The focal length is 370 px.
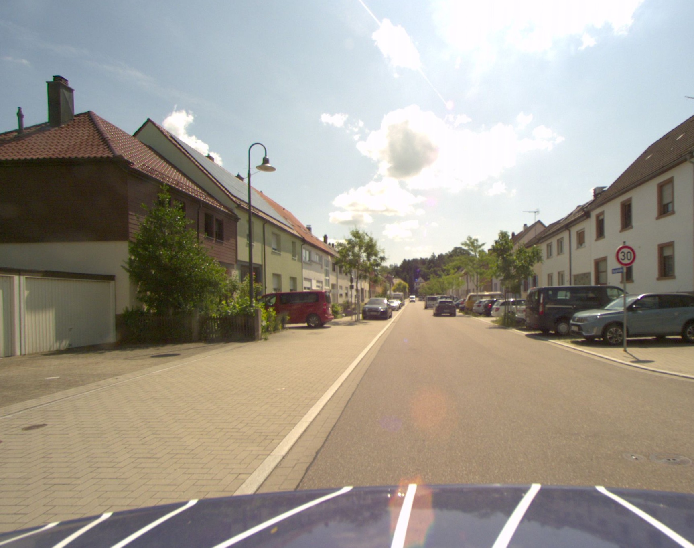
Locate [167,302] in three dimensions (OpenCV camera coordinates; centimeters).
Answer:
(-610, 107, 1433)

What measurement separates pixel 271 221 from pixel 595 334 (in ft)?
71.0

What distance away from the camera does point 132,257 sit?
1477 centimetres

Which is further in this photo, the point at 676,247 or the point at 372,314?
the point at 372,314

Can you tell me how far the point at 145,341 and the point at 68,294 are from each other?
99.8 inches

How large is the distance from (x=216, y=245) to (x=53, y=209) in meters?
6.16

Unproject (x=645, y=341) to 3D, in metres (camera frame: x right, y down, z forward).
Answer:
(10.49, 2.33, 10.94)

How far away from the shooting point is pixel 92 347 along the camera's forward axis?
538 inches

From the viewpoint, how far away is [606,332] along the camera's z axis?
9.79m

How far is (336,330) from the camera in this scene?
61.5ft

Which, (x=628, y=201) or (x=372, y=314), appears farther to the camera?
(x=372, y=314)

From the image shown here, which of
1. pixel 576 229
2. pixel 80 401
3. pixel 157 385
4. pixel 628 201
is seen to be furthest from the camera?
pixel 576 229

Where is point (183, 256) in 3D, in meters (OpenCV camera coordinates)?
(-5.26, -0.50, 13.69)

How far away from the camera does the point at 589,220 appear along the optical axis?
2344 cm

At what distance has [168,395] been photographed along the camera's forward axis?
22.1 ft

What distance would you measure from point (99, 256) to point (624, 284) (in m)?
25.0

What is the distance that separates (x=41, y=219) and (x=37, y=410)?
11422 millimetres

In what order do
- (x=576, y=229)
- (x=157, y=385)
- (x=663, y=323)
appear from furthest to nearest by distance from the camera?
(x=576, y=229) > (x=663, y=323) > (x=157, y=385)

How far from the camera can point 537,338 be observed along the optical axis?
13.3 m

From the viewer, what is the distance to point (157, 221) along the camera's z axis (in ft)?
47.1

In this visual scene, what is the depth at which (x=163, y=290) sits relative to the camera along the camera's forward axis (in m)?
14.3

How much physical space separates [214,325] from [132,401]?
24.4 feet

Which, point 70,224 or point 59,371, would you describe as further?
point 70,224
